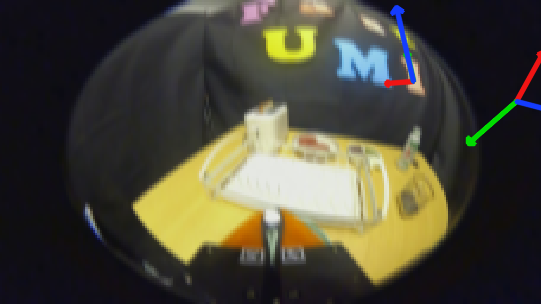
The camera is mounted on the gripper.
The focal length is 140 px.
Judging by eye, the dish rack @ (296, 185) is 14 inches from the camera.
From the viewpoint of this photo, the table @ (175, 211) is 10 inches away.
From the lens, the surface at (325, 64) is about 23 inches away.
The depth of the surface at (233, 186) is 14 inches.
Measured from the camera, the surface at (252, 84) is 30 inches away.
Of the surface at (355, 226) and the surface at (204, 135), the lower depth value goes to the surface at (355, 226).
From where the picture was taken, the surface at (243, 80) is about 30 inches away.
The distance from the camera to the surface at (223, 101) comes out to 34 inches.
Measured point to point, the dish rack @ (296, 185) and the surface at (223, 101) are 32 inches apart.
